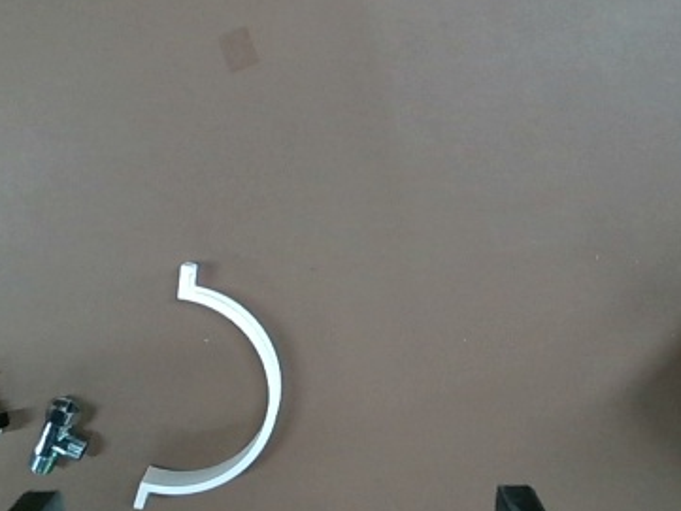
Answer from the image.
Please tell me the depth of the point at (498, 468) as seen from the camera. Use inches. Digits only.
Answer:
22.9
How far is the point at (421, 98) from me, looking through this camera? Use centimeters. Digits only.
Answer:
54.8
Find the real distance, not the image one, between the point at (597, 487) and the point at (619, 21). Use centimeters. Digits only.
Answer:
36.0
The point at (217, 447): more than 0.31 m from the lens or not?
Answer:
yes
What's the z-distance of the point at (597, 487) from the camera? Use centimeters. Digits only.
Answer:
58.3
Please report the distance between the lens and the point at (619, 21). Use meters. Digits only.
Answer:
0.540
